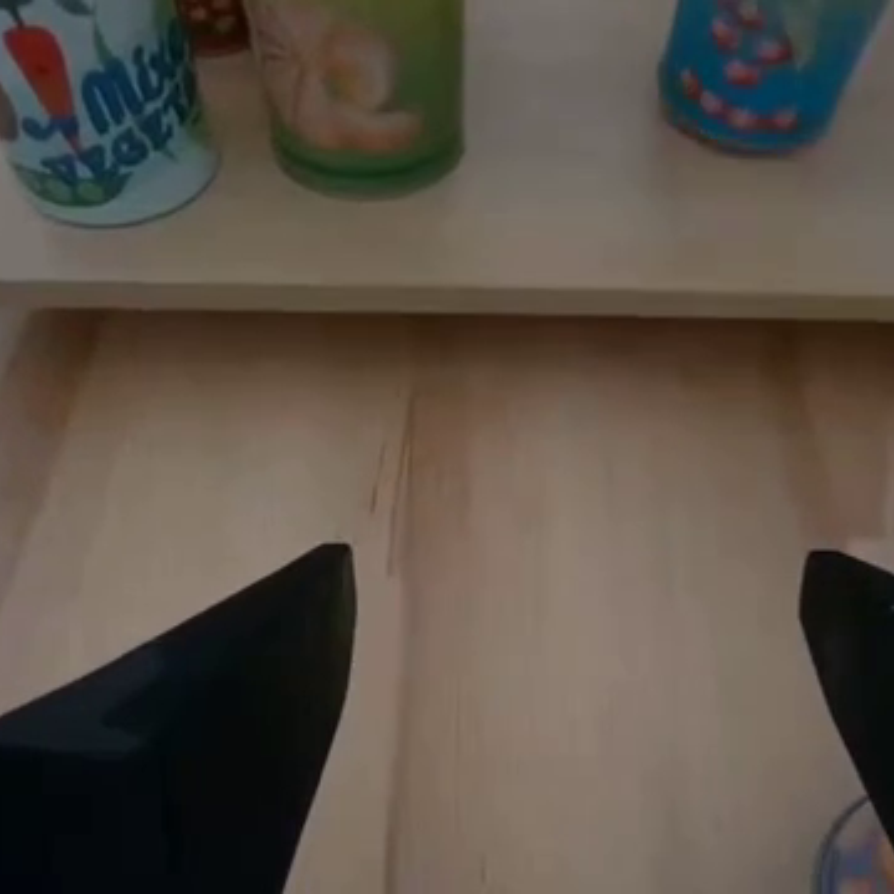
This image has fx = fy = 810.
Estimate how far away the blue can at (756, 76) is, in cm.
27.6
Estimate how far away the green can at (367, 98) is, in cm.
24.6
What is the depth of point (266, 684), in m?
0.075
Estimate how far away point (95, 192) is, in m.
0.238
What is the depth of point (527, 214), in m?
0.267
